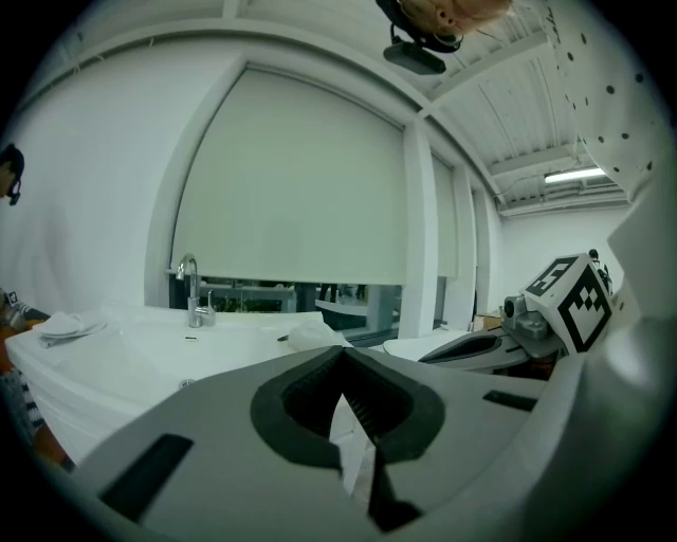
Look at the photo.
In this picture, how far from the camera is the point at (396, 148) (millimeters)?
about 1235 millimeters

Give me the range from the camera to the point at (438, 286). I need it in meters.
about 1.830 meters

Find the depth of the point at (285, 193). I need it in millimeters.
about 823 millimeters

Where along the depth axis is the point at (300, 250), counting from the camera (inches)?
about 34.3 inches

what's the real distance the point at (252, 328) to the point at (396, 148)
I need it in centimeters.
about 172.6 centimeters

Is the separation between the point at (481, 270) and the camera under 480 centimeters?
yes

